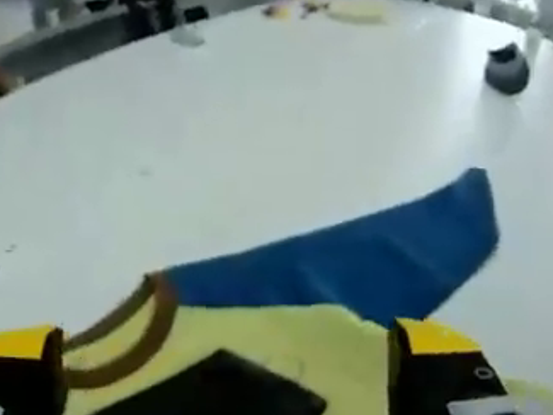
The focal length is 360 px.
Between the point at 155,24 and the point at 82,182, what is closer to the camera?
the point at 82,182

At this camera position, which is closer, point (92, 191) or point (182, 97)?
point (92, 191)

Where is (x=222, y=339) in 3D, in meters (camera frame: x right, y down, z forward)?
(-0.041, 0.107, 0.278)

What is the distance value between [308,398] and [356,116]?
0.44 meters

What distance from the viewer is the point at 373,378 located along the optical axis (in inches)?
9.93

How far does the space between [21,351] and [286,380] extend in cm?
21.0

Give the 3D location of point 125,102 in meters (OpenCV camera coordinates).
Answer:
(-0.280, -0.194, 0.615)

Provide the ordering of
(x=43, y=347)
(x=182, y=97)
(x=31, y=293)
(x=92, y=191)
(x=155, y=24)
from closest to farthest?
(x=43, y=347) < (x=31, y=293) < (x=92, y=191) < (x=182, y=97) < (x=155, y=24)

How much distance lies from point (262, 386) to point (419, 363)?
0.19 m

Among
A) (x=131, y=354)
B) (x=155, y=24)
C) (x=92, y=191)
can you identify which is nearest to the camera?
(x=131, y=354)

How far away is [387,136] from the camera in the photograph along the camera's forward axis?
519mm

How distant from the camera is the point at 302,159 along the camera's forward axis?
47.5cm

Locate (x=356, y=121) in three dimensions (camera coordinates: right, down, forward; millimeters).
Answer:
(129, -132, 553)

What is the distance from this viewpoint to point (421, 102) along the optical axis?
1.999 ft

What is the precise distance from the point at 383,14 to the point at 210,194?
3.831 feet

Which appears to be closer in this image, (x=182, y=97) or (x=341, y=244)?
(x=341, y=244)

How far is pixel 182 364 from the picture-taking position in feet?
0.85

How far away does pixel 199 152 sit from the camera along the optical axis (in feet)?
1.59

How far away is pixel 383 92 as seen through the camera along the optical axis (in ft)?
2.10

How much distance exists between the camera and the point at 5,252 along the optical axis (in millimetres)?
331

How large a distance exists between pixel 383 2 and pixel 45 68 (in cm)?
208.9

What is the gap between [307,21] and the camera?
3.528 feet

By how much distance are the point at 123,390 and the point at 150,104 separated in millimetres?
511
